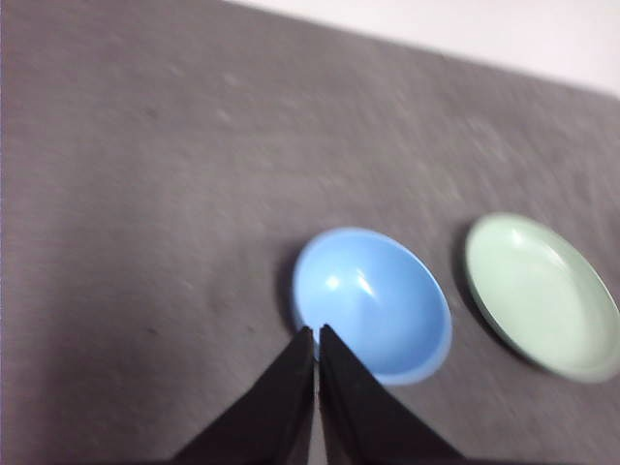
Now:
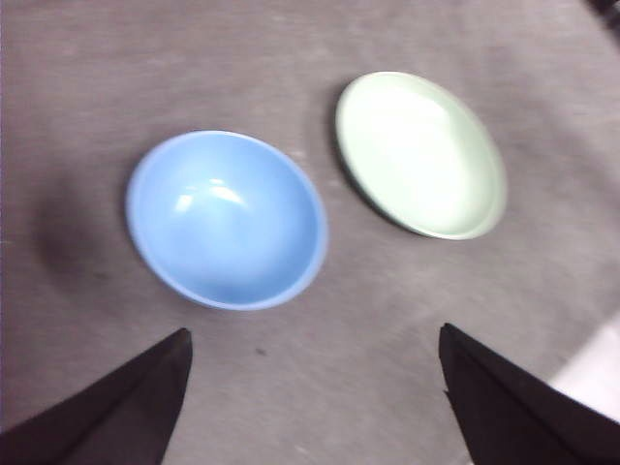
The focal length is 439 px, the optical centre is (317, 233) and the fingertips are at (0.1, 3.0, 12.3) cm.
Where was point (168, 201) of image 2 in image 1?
[322, 278]
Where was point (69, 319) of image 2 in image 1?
[220, 358]
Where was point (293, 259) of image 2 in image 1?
[415, 351]
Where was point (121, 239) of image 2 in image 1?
[273, 306]
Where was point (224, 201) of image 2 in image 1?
[363, 291]
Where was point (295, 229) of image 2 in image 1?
[422, 326]
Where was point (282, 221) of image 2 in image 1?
[410, 318]
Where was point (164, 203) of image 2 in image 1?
[319, 279]
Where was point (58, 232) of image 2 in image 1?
[228, 288]
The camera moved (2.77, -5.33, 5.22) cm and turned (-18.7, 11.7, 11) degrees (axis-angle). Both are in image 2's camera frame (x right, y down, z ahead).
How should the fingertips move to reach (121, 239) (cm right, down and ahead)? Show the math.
Same point in image 1: (273, 306)
Lens distortion: small
With the camera's turn undone = (273, 306) rotated by (18.7, -11.7, -11) degrees = (181, 178)
Parallax in y = 178 - 239 = -61 px
Pixels from centre = 178 - 233 = -55 px
Depth = (focal length · move down - pixels from centre · move ahead) / parallax = (439 · (-5.33) - (-55) · 5.22) / (-61) = (-2339.87 - (-287.1)) / (-61) = -2052.77 / (-61) = 33.7 cm
Right of the camera = (x - centre x) · depth / focal length = (121 - 317) · 33.7 / 439 = -15.0 cm
Down from the camera = (y - centre y) · depth / focal length = (239 - 233) · 33.7 / 439 = 0.5 cm
From the fingertips = (right, down, depth) - fingertips = (-15.0, 0.5, 33.7) - (0.1, 3.0, 12.3) = (-15.1, -2.5, 21.4) cm
Is that point where the fingertips would close? no
